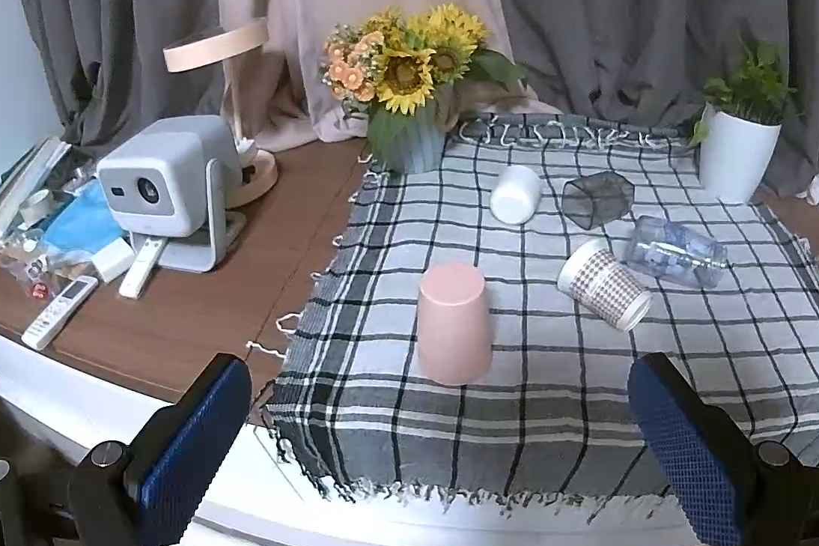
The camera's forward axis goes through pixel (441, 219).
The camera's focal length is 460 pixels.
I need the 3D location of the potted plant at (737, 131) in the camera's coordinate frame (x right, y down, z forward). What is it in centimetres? 46.6, -14.8, 60.0
